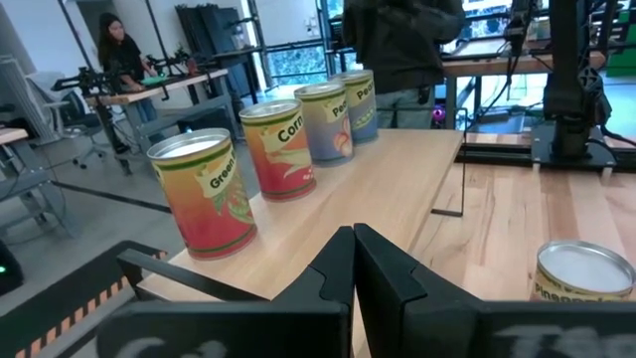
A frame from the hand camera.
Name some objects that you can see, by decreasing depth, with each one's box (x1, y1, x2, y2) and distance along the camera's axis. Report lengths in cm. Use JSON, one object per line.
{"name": "white office chair", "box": [27, 72, 109, 169], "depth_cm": 373.0}
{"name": "corn can", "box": [331, 70, 378, 145], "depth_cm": 43.9}
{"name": "corn can", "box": [294, 82, 354, 166], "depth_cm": 39.3}
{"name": "corn can", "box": [239, 99, 316, 201], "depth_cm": 32.6}
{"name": "corn can", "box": [530, 241, 636, 302], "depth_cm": 27.8}
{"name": "corn can", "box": [147, 128, 257, 260], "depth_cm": 24.8}

